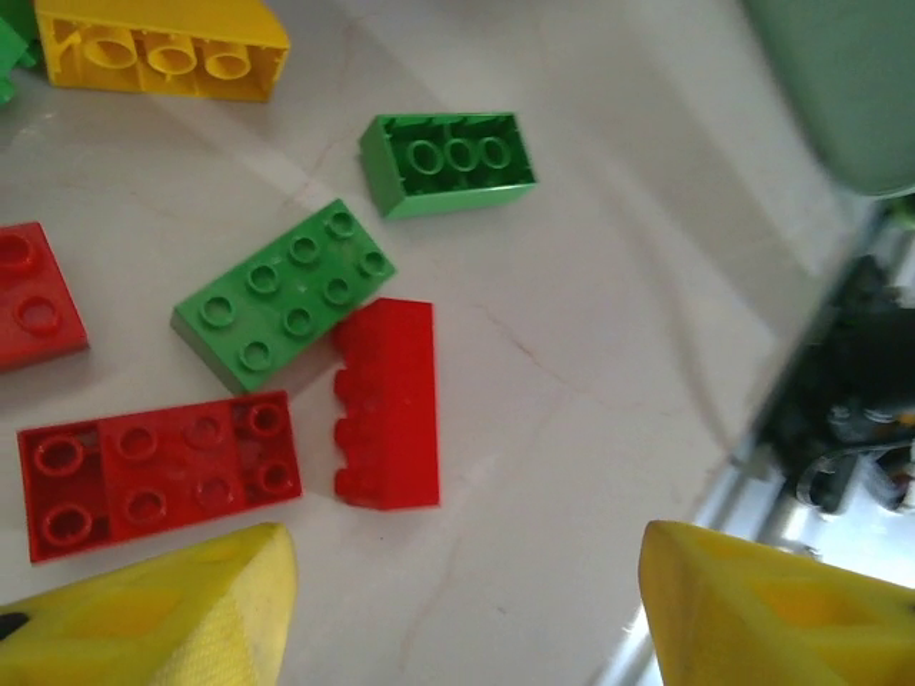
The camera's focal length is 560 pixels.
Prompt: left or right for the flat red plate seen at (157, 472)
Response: left

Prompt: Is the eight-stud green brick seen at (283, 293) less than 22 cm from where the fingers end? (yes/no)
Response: yes

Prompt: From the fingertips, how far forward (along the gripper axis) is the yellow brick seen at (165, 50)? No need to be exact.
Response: approx. 0.12 m

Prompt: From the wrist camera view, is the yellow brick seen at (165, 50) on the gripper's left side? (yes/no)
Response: yes

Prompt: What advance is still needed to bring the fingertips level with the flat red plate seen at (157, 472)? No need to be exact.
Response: approx. 0.04 m

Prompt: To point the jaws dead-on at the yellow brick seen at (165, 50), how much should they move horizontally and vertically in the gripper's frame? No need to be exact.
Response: 0.09 m left and 0.08 m up

